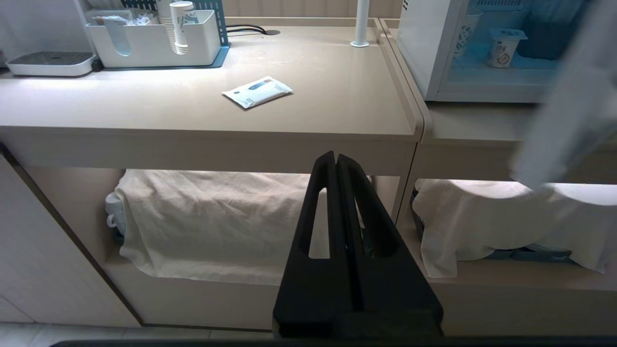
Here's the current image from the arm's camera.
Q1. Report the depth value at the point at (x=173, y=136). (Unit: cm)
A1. 57.5 cm

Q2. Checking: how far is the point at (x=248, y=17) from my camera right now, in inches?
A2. 42.7 in

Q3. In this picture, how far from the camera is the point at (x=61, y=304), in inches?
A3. 41.3 in

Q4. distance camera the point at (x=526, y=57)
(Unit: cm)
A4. 68.5 cm

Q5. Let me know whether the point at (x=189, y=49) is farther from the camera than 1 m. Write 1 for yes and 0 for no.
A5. 0

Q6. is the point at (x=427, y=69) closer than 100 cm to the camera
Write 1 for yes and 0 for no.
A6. 1

